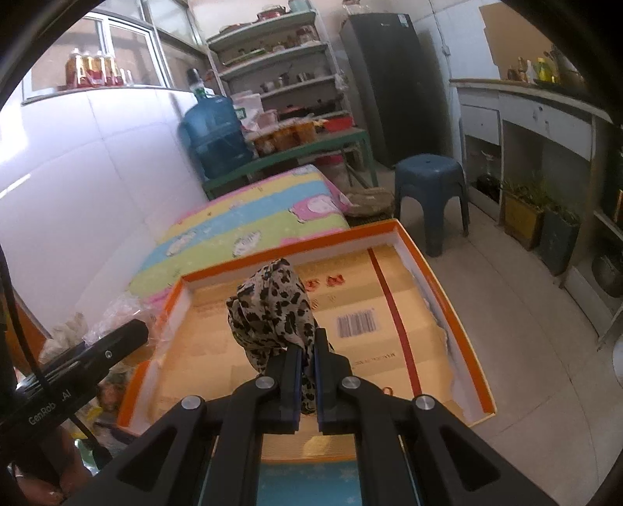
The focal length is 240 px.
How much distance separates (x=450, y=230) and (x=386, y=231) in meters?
1.03

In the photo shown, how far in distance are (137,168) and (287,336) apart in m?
0.81

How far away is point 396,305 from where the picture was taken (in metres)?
0.20

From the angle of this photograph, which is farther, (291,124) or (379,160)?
(379,160)

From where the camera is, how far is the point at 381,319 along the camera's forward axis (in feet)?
0.65

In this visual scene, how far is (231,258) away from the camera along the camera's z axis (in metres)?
0.38

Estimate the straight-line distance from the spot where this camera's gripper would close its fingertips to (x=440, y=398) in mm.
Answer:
107

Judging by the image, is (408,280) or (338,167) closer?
(408,280)

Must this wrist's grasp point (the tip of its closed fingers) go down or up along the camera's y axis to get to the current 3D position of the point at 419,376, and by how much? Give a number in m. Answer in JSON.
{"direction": "down", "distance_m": 0.040}

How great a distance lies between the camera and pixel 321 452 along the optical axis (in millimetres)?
131

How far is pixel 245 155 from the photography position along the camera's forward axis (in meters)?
1.03

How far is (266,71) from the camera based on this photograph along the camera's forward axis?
1.66 meters

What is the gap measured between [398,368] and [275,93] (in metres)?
2.24

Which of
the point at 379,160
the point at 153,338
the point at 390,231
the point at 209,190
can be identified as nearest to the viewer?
the point at 153,338

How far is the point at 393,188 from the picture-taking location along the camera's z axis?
163.7cm

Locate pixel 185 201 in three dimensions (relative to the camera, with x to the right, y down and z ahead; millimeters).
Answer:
(-506, -291, 861)

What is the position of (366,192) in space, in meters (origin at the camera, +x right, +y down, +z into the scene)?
(0.243, -0.333, 0.952)

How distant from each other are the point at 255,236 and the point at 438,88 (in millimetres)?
2278

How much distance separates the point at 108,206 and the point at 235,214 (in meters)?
0.37

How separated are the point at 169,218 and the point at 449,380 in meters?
0.88

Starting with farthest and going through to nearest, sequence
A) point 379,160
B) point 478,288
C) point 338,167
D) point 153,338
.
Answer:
point 379,160, point 338,167, point 478,288, point 153,338

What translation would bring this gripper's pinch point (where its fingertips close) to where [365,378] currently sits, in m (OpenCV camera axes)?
(0.041, 0.043, 0.033)

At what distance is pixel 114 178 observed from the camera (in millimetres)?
470

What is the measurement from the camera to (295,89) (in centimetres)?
173.8

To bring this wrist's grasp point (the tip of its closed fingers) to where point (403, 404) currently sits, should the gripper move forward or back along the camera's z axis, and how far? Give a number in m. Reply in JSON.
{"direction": "back", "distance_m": 0.063}

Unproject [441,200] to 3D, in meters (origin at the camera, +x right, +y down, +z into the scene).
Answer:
(0.550, -0.295, 0.847)

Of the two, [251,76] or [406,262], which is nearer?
[406,262]
